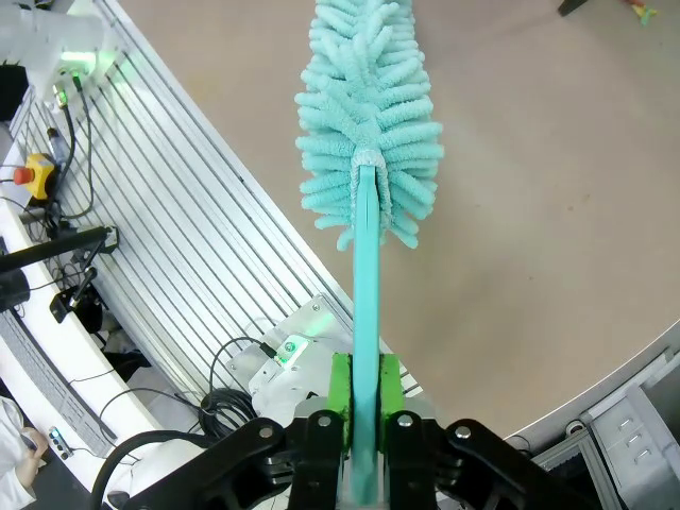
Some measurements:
> What distance is the spot at pixel [471, 275] from the camera at (centimeters)?
40.7 cm.
> Give the 3D distance separating the spot at pixel [283, 372] and the spot at pixel [607, 262]. Use centimeters.
45.7 cm.
> Which is the more faraway one, the spot at pixel [283, 372] or the spot at pixel [240, 99]?
The spot at pixel [283, 372].
> Tell me the distance from the camera to the spot at pixel [309, 288]. Use centimeters.
60.1 cm.
> Find the distance between the spot at pixel [326, 442] and the camera. Use centimeters.
9.0 cm.
